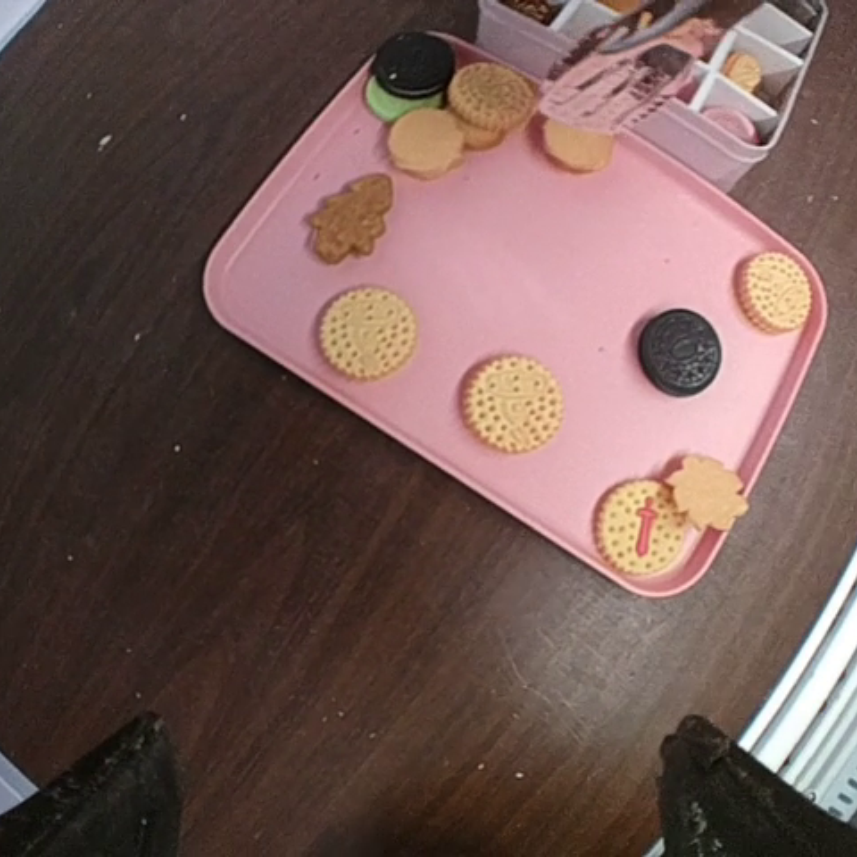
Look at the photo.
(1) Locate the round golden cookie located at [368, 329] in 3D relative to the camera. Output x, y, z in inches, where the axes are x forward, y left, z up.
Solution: 11.5, 0.9, 2.3
